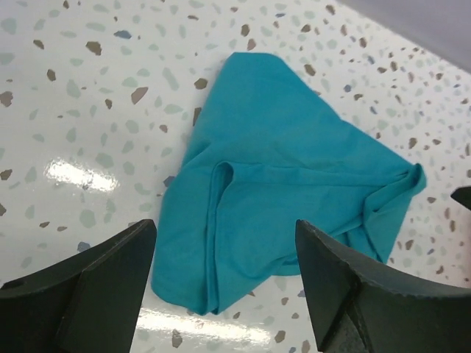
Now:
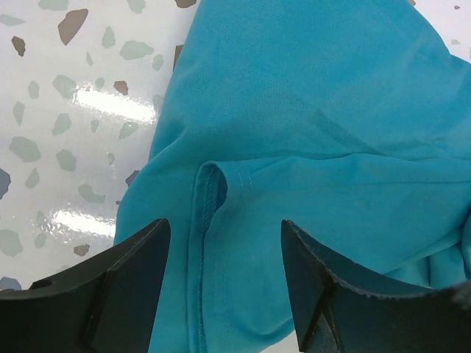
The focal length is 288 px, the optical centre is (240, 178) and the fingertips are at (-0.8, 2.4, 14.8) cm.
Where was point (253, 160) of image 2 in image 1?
[244, 164]
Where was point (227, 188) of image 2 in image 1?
[233, 175]
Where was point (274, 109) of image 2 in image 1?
[253, 138]
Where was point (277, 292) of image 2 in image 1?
[257, 246]
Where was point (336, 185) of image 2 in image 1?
[288, 183]
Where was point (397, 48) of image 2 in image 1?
[312, 113]
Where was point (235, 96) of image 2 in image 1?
[234, 130]
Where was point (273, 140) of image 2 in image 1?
[252, 155]
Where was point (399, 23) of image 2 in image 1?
[312, 102]
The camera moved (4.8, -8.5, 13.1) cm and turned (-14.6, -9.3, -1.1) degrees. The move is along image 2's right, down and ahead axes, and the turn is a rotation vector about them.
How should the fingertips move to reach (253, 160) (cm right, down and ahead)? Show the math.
Same point in image 1: (244, 164)
Lens distortion: small
Corrected for the turn = (244, 164) rotated by (14.6, 9.3, 1.1) degrees = (294, 87)
Disparity in y = 87 - 160 = -73 px
Pixels from centre = 87 - 178 = -91 px
Depth = (focal length * move down - pixels from centre * move ahead) / disparity = (288 * (-8.5) - (-91) * 13.1) / (-73) = (-2448 - (-1192.1)) / (-73) = -1255.9 / (-73) = 17.2 cm
Right of the camera = (x - centre x) * depth / focal length = (253 - 240) * 17.2 / 288 = 0.8 cm
Down from the camera = (y - centre y) * depth / focal length = (160 - 178) * 17.2 / 288 = -1.1 cm
From the fingertips = (right, down, depth) - fingertips = (0.8, -1.1, 17.2) - (-0.8, 2.4, 14.8) = (1.6, -3.5, 2.4) cm
Is that point where the fingertips would close? no
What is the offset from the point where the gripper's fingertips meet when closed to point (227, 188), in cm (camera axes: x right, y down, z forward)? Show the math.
Same point in image 1: (233, 175)
Lens distortion: small
Corrected for the turn = (233, 175) rotated by (14.6, 9.3, 1.1) degrees = (282, 100)
Disparity in y = 100 - 188 = -88 px
Pixels from centre = 100 - 178 = -78 px
Depth = (focal length * move down - pixels from centre * move ahead) / disparity = (288 * (-8.5) - (-78) * 13.1) / (-88) = (-2448 - (-1021.8)) / (-88) = -1426.2 / (-88) = 16.2 cm
Right of the camera = (x - centre x) * depth / focal length = (227 - 240) * 16.2 / 288 = -0.7 cm
Down from the camera = (y - centre y) * depth / focal length = (188 - 178) * 16.2 / 288 = 0.6 cm
From the fingertips = (right, down, depth) - fingertips = (-0.7, 0.6, 16.2) - (-0.8, 2.4, 14.8) = (0.1, -1.8, 1.4) cm
Is that point where the fingertips would close? no
